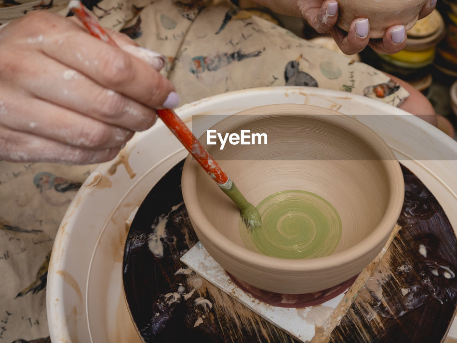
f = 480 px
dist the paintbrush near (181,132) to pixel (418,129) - 225 millimetres.
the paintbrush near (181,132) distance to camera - 283 millimetres.
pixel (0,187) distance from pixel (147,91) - 219 millimetres.
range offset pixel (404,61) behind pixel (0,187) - 304 millimetres.
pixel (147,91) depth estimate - 251 millimetres.
